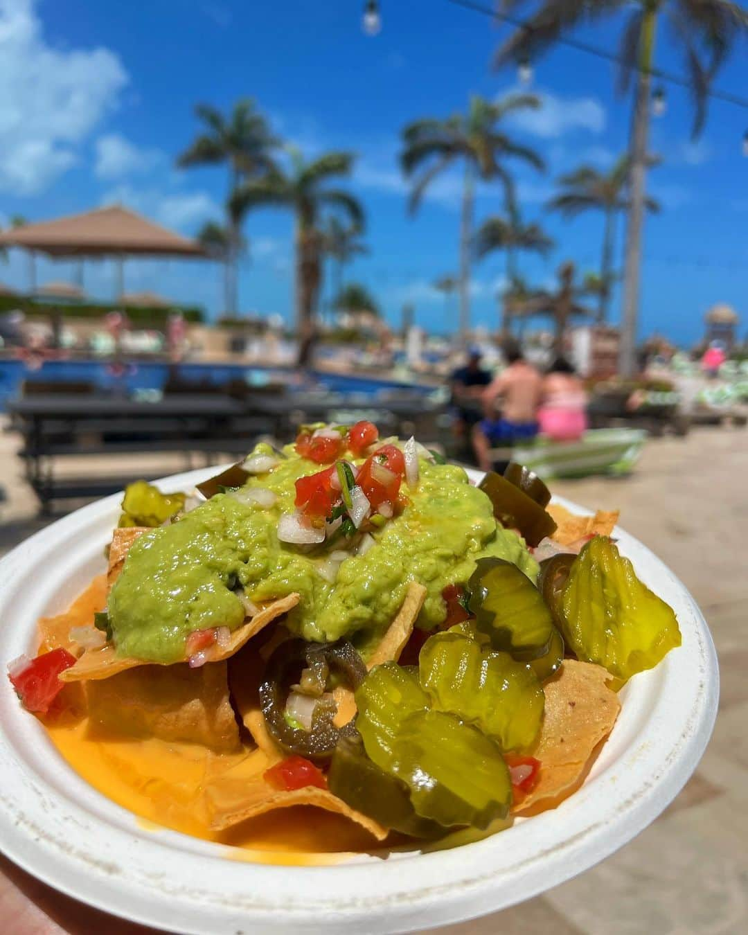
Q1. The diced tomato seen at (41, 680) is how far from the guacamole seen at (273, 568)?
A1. Roughly 0.060 m.

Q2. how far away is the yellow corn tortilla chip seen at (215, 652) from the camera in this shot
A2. Roughly 0.192 m.

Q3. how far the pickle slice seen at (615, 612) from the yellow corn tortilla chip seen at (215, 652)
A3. Roughly 0.093 m.

